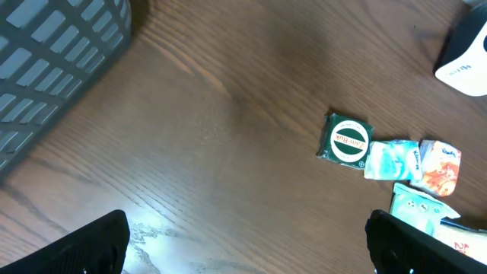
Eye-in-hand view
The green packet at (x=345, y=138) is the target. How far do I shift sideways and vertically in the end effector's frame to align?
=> Go 0.134 m to the right and 0.074 m down.
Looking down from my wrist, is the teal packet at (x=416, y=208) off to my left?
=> No
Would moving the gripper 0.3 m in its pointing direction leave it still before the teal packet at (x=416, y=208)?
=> No
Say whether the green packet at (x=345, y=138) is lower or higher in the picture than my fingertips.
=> In the picture, the green packet at (x=345, y=138) appears higher than the fingertips.
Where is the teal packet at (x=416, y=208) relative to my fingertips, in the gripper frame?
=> In the end effector's own frame, reaching the teal packet at (x=416, y=208) takes a move of 0.242 m to the right, 0.170 m down and 0.196 m forward.
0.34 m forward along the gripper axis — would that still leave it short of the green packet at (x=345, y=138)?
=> No
